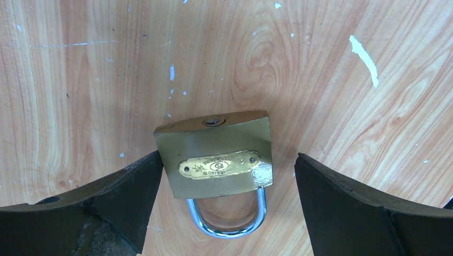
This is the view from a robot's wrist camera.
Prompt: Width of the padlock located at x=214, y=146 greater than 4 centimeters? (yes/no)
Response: yes

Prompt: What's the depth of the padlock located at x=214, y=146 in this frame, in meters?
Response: 0.131 meters

